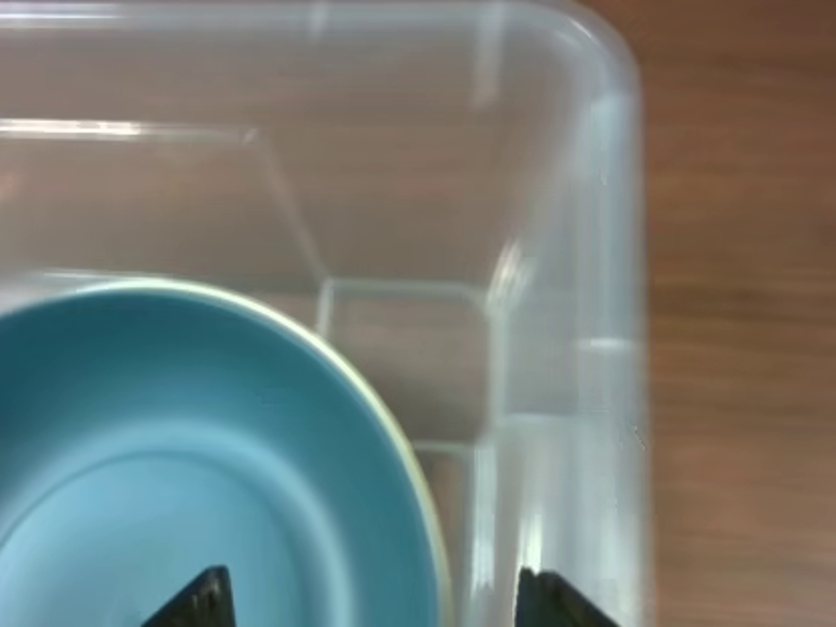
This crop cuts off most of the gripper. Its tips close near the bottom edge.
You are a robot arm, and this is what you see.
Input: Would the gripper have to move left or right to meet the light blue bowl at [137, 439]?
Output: left
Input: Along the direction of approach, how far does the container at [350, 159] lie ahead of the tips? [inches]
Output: 5.4 inches
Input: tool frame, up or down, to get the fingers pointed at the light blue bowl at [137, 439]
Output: down
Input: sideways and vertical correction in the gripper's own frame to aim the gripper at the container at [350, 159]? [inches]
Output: left by 0.5 inches, up by 1.7 inches
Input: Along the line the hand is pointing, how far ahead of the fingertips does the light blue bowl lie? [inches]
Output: 5.2 inches
